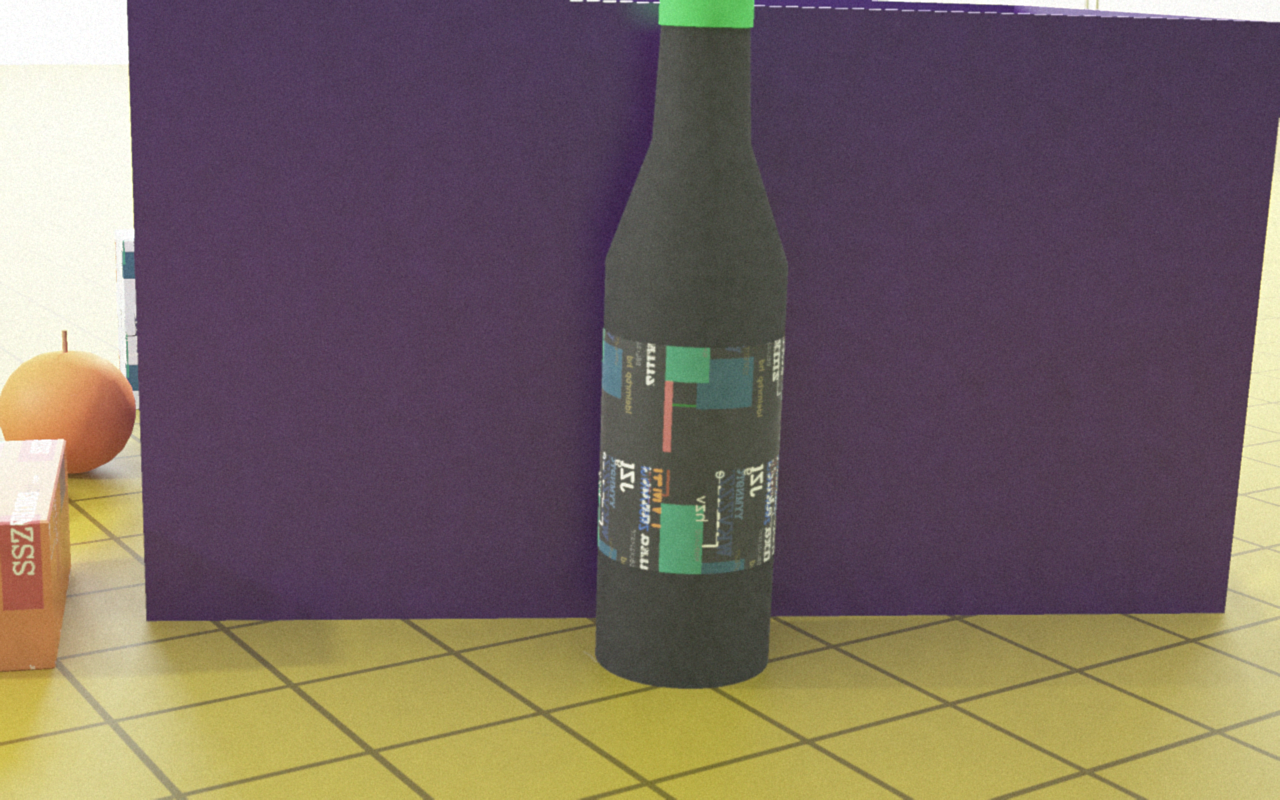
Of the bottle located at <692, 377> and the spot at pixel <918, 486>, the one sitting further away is the spot at pixel <918, 486>.
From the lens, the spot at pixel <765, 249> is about 58 centimeters away.
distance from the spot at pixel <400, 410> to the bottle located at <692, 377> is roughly 12 centimeters
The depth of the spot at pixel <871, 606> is 67 centimeters.
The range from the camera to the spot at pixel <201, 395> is 63 centimeters.
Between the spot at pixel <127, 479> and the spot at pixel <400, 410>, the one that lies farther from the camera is the spot at pixel <127, 479>.
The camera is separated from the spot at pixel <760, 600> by 61 centimeters.
